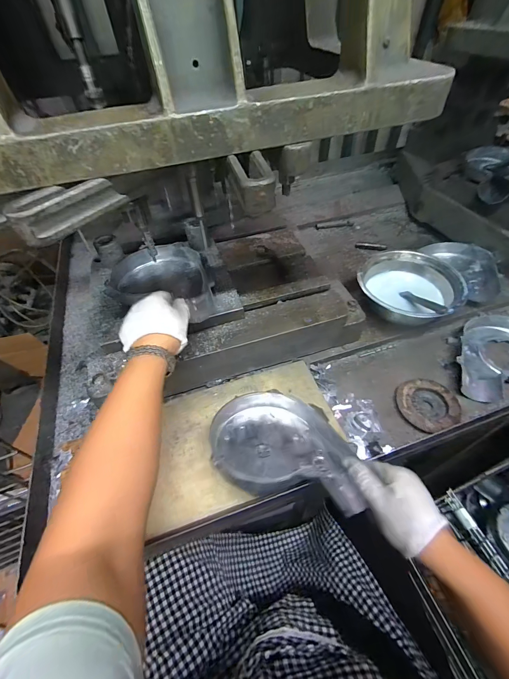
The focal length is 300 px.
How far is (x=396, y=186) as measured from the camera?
1.004m

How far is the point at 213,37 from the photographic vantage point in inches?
9.66

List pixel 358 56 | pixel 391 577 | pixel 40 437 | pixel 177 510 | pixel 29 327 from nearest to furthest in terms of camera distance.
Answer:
pixel 358 56, pixel 177 510, pixel 40 437, pixel 391 577, pixel 29 327

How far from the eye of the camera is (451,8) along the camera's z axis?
3.609ft

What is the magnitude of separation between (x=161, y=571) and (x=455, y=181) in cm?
103.6

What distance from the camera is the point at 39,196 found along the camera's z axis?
24.1 cm

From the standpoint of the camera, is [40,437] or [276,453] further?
[40,437]

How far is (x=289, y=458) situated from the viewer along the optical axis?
15.11 inches

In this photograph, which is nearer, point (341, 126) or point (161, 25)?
point (161, 25)

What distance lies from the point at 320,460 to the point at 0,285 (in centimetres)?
128.2

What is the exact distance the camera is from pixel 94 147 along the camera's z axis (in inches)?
9.27

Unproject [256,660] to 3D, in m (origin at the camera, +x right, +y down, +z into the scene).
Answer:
(0.002, 0.333, 0.313)

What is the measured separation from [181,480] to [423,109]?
499 millimetres

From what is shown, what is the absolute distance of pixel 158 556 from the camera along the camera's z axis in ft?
1.511

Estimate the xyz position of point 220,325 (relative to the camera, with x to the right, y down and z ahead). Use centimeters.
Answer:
(-5.4, -2.2, 48.8)

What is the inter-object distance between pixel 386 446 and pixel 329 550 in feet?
0.784

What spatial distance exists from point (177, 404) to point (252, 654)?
0.304 metres

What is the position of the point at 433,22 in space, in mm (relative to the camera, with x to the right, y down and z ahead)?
(670, -1184, 1122)

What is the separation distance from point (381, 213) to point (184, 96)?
783 millimetres

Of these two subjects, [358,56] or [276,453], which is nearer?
[358,56]

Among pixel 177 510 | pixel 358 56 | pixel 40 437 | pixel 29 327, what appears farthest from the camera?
pixel 29 327

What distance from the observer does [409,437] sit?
472 millimetres

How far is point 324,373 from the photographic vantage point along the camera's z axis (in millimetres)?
543
